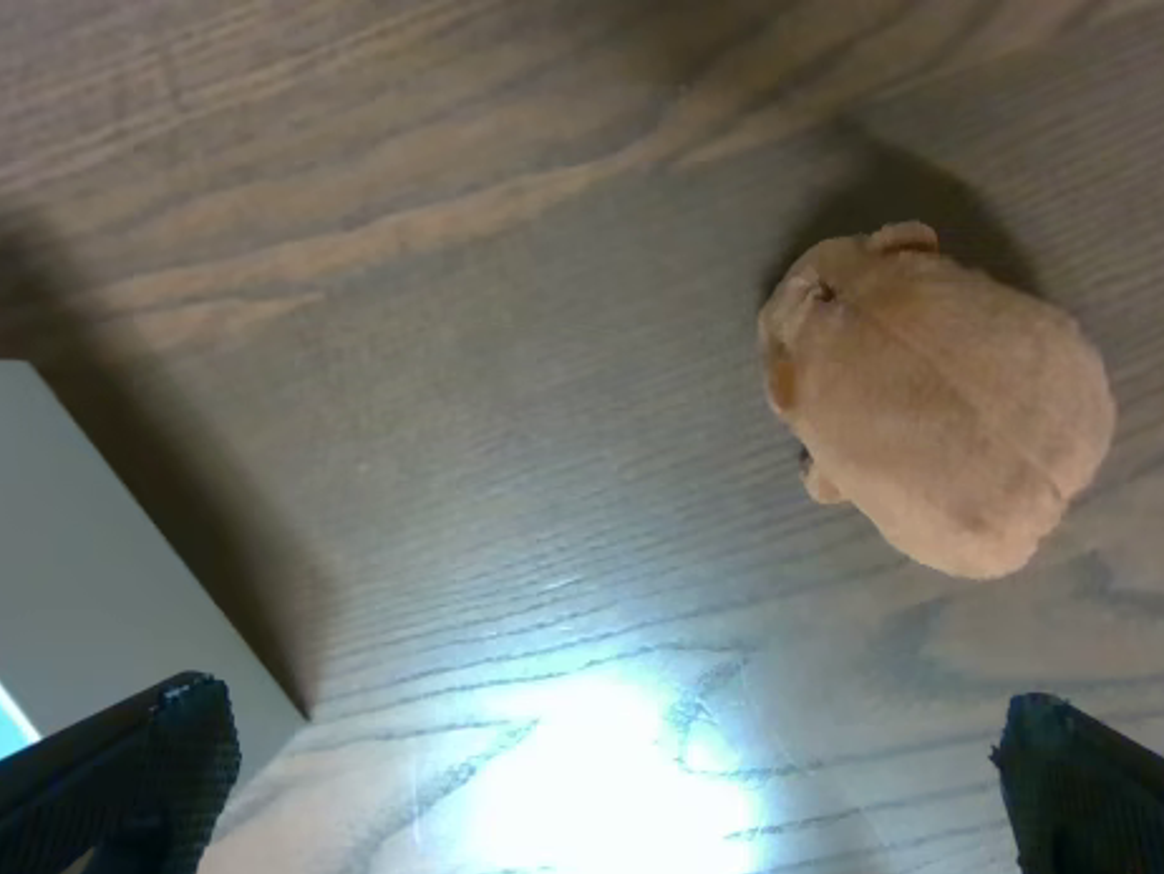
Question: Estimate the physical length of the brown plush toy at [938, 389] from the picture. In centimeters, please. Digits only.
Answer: 10.5

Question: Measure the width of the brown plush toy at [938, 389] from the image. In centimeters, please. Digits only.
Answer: 7.5

